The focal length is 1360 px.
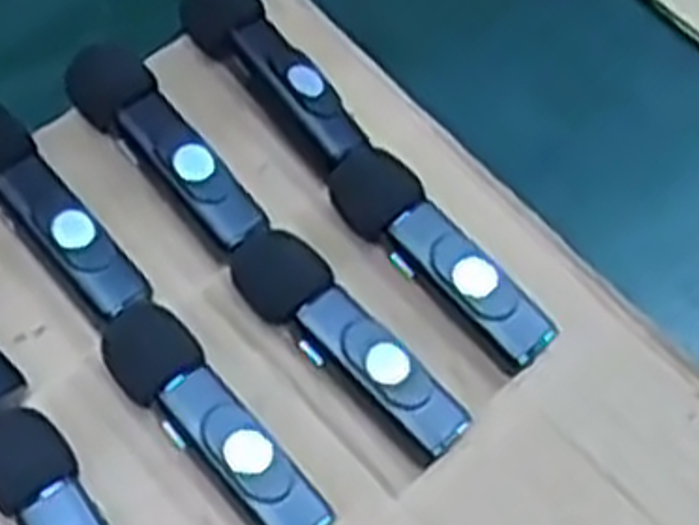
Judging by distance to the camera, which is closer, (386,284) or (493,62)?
(386,284)

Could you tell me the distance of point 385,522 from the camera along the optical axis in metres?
0.30

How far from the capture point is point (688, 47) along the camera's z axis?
41.5 centimetres

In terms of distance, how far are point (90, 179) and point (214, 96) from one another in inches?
1.65

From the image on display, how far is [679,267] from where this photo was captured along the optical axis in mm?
378

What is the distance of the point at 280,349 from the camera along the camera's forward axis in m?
0.32

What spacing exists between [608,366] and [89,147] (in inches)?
5.44

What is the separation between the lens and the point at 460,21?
1.320 feet

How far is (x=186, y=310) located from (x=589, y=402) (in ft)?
0.32

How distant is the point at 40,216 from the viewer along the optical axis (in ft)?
1.01

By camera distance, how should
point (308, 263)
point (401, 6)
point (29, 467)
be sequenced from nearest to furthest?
point (29, 467) < point (308, 263) < point (401, 6)

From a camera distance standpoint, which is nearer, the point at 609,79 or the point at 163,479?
the point at 163,479

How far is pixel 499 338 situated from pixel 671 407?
0.146 ft

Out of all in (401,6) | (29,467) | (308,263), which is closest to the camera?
(29,467)

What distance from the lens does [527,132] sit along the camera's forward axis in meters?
0.39

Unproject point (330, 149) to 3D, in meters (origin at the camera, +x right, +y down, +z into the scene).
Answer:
(-0.005, -0.028, 0.335)

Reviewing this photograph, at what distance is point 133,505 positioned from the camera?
29.7 cm

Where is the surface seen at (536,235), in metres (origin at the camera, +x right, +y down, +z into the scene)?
(0.047, -0.007, 0.347)

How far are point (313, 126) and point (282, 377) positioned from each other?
64mm

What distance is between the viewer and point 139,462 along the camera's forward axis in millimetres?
301

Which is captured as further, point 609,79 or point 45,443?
point 609,79

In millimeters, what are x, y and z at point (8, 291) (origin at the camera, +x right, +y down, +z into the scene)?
(-80, 7, 315)

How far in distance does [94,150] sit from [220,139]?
0.114 feet
